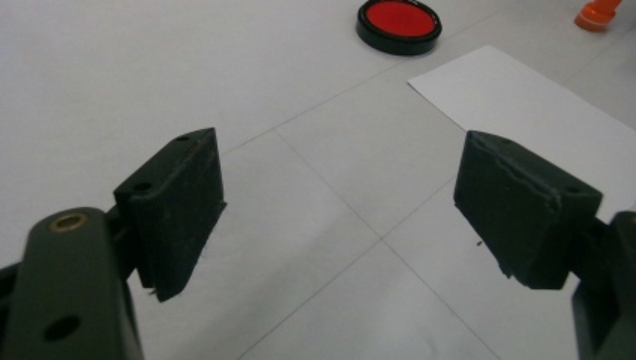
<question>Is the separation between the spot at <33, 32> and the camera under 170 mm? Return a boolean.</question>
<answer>False</answer>
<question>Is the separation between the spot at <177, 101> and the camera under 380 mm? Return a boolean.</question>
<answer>True</answer>
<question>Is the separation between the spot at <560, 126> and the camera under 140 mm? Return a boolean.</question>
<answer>False</answer>
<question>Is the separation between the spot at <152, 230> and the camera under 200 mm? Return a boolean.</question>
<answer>True</answer>
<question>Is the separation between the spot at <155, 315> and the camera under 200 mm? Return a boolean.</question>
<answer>True</answer>
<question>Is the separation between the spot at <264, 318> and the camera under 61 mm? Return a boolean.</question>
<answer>False</answer>
